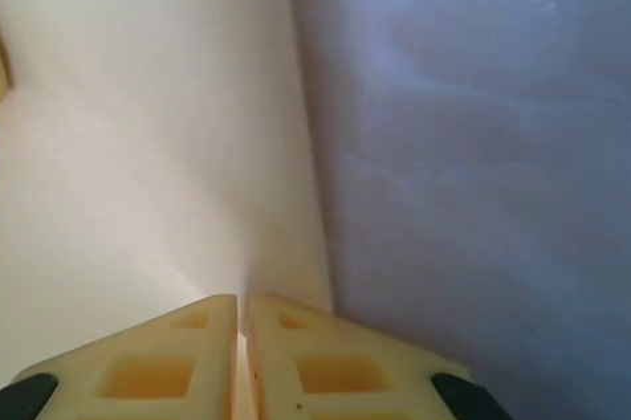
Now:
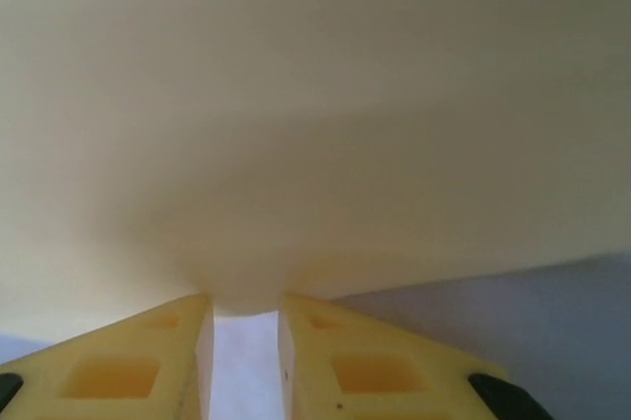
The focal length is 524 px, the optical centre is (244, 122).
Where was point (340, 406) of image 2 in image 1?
on the gripper
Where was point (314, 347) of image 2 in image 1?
on the gripper
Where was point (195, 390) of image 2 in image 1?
on the gripper
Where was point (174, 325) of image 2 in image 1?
on the gripper
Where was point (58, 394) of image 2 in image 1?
on the gripper
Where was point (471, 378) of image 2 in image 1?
on the gripper
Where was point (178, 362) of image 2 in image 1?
on the gripper
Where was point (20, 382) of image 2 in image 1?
on the gripper
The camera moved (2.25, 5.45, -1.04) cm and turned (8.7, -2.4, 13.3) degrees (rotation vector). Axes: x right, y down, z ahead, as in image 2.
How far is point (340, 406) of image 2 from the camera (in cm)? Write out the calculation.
In image 1: it moves with the camera, so can't triangulate
Estimated depth ~ 5.7 cm
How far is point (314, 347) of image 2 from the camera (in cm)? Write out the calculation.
In image 1: it moves with the camera, so can't triangulate
Estimated depth ~ 6.9 cm
